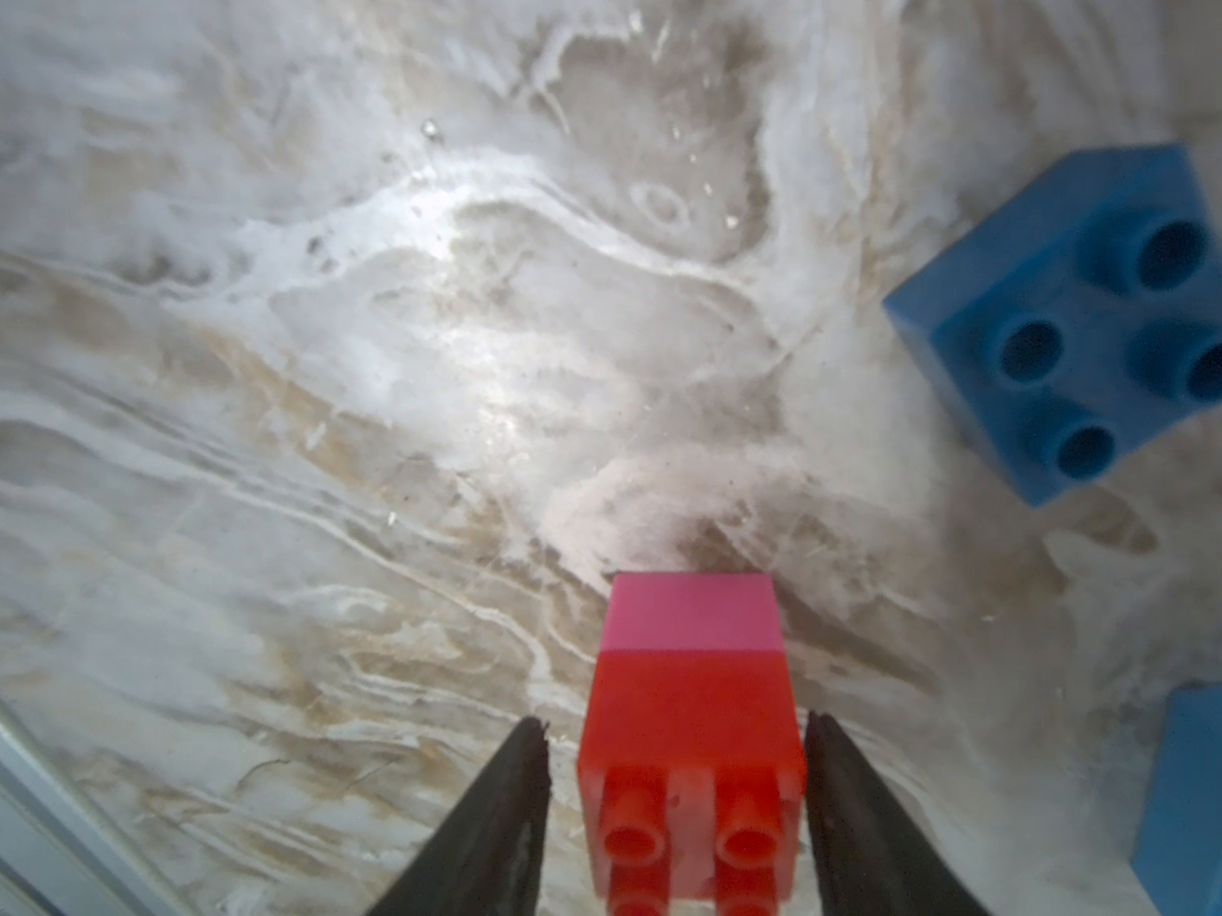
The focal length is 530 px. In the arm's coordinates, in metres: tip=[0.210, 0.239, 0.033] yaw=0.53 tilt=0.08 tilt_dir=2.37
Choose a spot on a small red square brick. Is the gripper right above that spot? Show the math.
Small red square brick: at (692, 758)
Going straight down, the gripper lands at: (683, 743)
Gap right in the picture: about 0.001 m
Gap up in the picture: about 0.016 m (measured in the arm's xy plane; from this camera angle, the point appears below the landing spot)
Picture right, in the arm's axes = (cos(yaw), sin(yaw)) = (cos(0.53), sin(0.53)) = (0.863, 0.506)
Picture up, in the arm's axes = (-sin(yaw), cos(yaw)) = (-0.506, 0.863)
Move = gap right * picture right + gap up * picture up = 0.001 * (0.863, 0.506) + 0.016 * (-0.506, 0.863) = (-0.007, 0.014) m
Target = tip + move = (0.210, 0.239) + (-0.007, 0.014) = (0.203, 0.253) m
Distance to move = sqrt((-0.007)^2 + 0.014^2) = 0.016 m
Lined up (within 0.02 m)? 0.016 < 0.02, so yes
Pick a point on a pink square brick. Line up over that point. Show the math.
Pink square brick: at (692, 612)
Going straight down, the gripper lands at: (683, 743)
Gap right in the picture: about 0.001 m
Gap up in the picture: about 0.019 m
Picture right, in the arm's axes = (cos(yaw), sin(yaw)) = (cos(0.53), sin(0.53)) = (0.863, 0.506)
Picture up, in the arm's axes = (-sin(yaw), cos(yaw)) = (-0.506, 0.863)
Move = gap right * picture right + gap up * picture up = 0.001 * (0.863, 0.506) + 0.019 * (-0.506, 0.863) = (-0.009, 0.017) m
Target = tip + move = (0.210, 0.239) + (-0.009, 0.017) = (0.201, 0.256) m
Distance to move = sqrt((-0.009)^2 + 0.017^2) = 0.019 m
Lined up already (within 0.02 m)? 0.019 < 0.02, so yes
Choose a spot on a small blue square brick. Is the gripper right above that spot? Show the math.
Small blue square brick: at (1078, 328)
Going straight down, the gripper lands at: (683, 743)
Gap right in the picture: about 0.049 m
Gap up in the picture: about 0.071 m
Picture right, in the arm's axes = (cos(yaw), sin(yaw)) = (cos(0.53), sin(0.53)) = (0.863, 0.506)
Picture up, in the arm's axes = (-sin(yaw), cos(yaw)) = (-0.506, 0.863)
Move = gap right * picture right + gap up * picture up = 0.049 * (0.863, 0.506) + 0.071 * (-0.506, 0.863) = (0.006, 0.086) m
Target = tip + move = (0.210, 0.239) + (0.006, 0.086) = (0.216, 0.325) m
Distance to move = sqrt(0.006^2 + 0.086^2) = 0.086 m
Lined up (within 0.02 m)? 0.086 >= 0.02, so no
